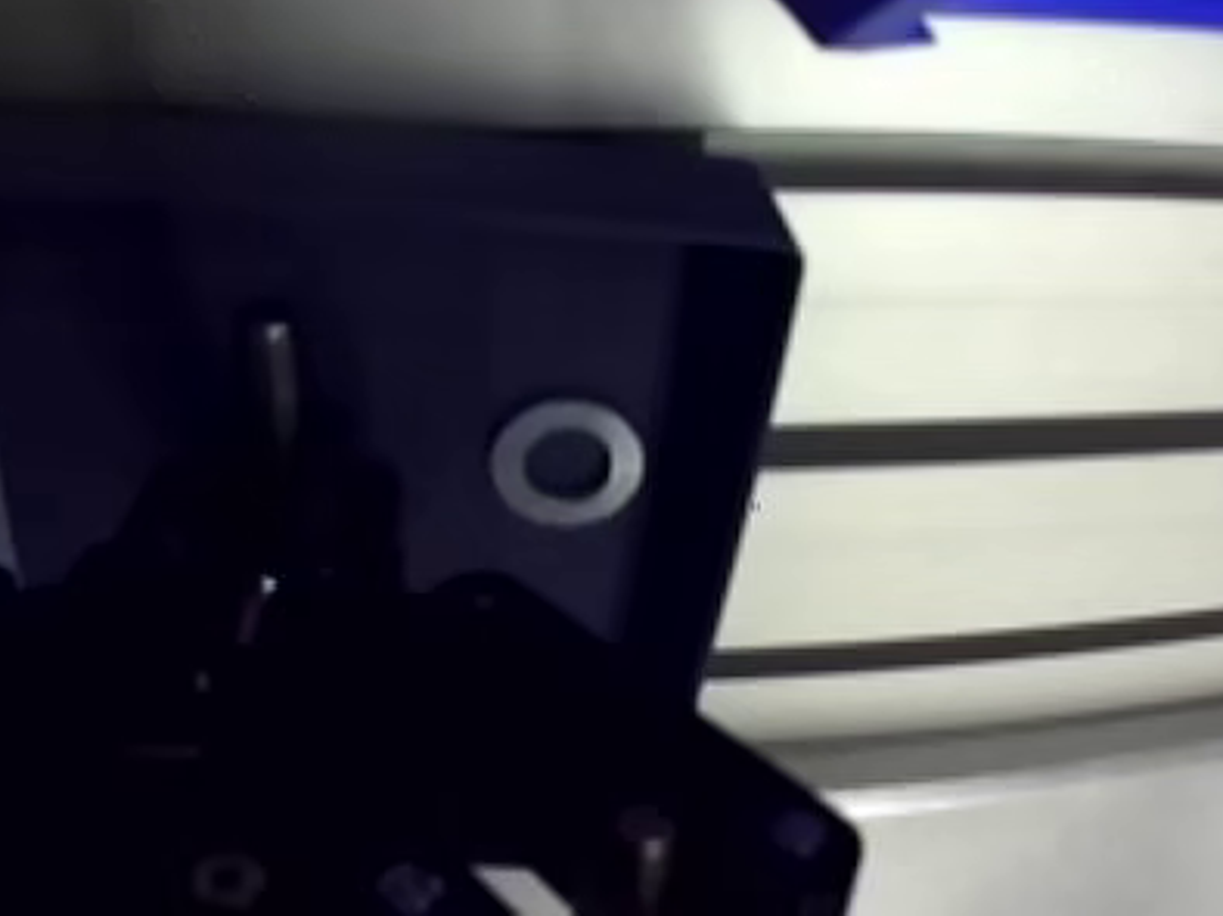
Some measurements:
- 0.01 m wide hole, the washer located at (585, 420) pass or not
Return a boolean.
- False
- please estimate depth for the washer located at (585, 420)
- 177 mm.
